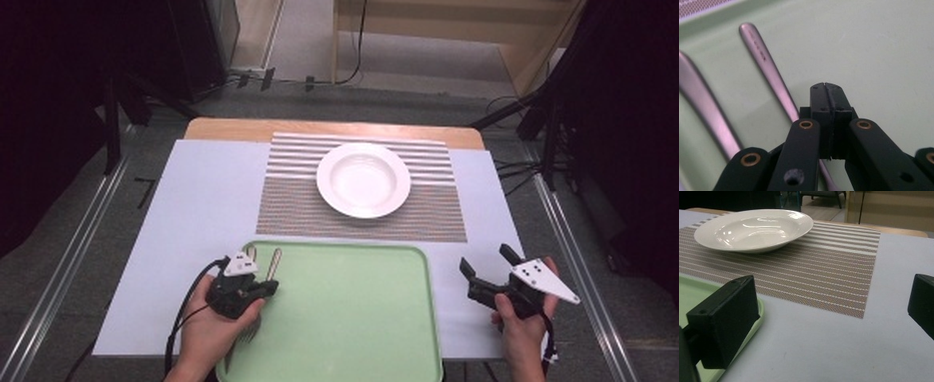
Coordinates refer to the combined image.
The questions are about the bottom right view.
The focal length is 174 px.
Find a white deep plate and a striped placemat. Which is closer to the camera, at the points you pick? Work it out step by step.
White deep plate: pixel (751, 228), depth ~ 38.0 cm
Striped placemat: pixel (823, 275), depth ~ 26.0 cm
Compare the depths: 26.0 < 38.0
Answer: striped placemat
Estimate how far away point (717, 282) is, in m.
0.24
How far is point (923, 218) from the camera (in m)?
1.34
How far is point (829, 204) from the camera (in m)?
3.41
